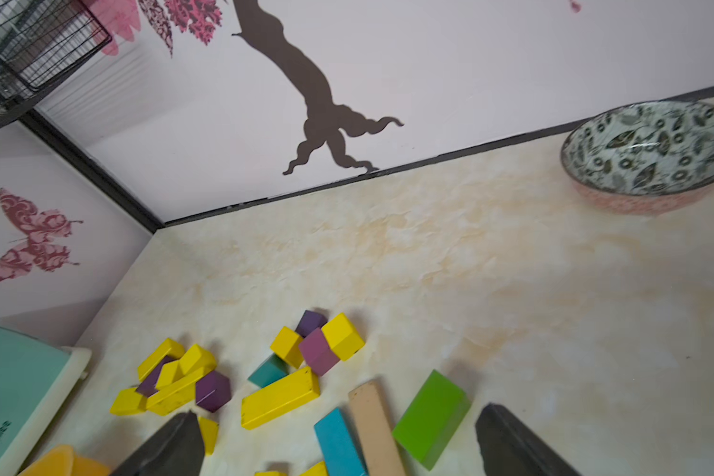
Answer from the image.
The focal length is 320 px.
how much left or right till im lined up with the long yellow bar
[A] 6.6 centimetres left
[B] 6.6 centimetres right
[A] 6.6 centimetres left
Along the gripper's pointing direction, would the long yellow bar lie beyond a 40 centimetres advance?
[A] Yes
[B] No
[B] No
